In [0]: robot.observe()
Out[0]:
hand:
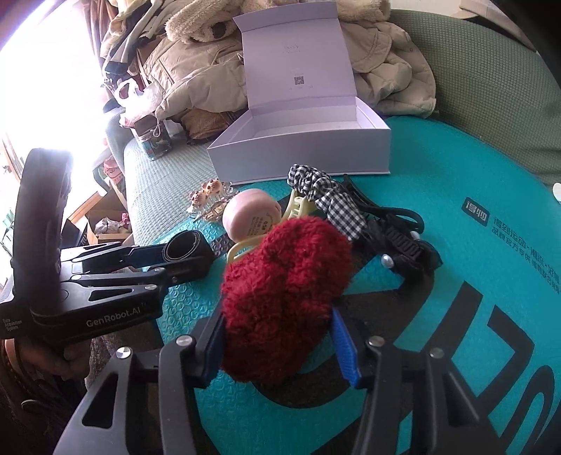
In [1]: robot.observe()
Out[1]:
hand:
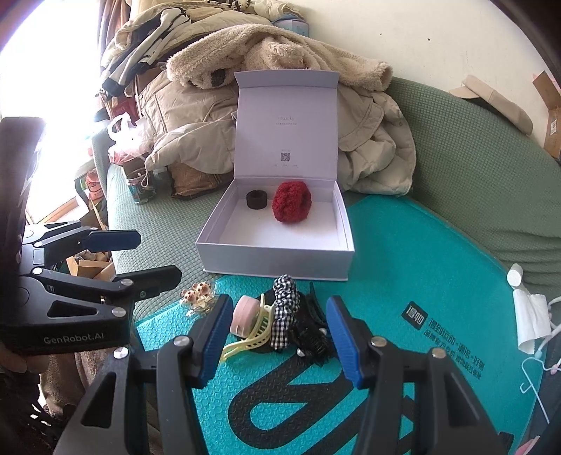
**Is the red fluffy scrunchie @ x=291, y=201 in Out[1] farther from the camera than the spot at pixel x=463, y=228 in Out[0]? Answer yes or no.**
Yes.

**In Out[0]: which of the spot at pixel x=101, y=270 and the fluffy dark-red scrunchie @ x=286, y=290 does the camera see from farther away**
spot at pixel x=101, y=270

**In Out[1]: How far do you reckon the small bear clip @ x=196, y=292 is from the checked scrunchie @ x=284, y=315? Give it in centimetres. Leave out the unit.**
11.4

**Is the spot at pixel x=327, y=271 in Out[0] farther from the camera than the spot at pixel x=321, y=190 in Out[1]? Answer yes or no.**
No.

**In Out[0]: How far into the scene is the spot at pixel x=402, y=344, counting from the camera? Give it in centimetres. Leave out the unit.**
11.8

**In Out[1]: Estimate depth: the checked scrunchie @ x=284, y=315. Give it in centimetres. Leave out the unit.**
24.5

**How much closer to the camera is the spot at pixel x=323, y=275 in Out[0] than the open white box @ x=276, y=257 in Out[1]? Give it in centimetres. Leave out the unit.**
18.5

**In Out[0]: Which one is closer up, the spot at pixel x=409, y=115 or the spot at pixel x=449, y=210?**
spot at pixel x=449, y=210

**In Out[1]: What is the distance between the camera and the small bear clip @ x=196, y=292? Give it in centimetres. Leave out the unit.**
25.6

